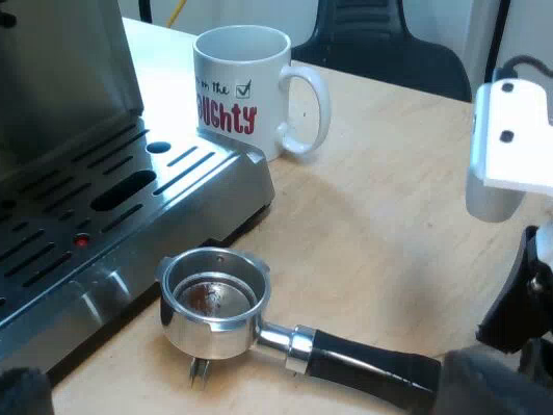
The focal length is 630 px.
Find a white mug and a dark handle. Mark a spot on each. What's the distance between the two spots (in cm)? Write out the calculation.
White mug: at (244, 72), depth ≈ 49.4 cm
Dark handle: at (403, 380), depth ≈ 33.1 cm
Offset in the image plane ≈ 22.5 cm
Depth offset = 49.4 - 33.1 = 16.3 cm
Distance = √(offset in the image plane² + depth offset²) = √(22.5² + 16.3²) = 27.8 cm
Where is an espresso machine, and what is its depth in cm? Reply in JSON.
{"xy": [38, 202], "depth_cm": 41.7}
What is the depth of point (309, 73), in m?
0.50
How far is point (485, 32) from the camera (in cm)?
128.3
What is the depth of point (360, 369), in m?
0.34
